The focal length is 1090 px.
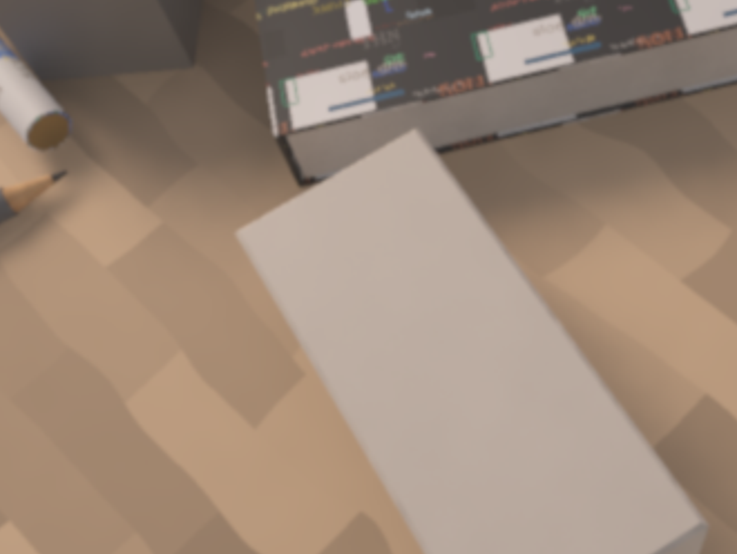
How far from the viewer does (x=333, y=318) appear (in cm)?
24.1

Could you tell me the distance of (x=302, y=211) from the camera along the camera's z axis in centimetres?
25.5

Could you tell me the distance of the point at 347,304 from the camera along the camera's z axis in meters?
0.241

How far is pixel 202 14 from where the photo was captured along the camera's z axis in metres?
0.346

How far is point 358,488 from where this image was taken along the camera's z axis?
26.6cm

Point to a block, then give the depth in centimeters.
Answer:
(474, 407), 22.4 centimeters

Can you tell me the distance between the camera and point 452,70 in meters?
0.286

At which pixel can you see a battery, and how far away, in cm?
(10, 86), 32.8 cm

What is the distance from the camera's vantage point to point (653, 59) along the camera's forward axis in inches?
11.25

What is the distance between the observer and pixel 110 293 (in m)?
0.306
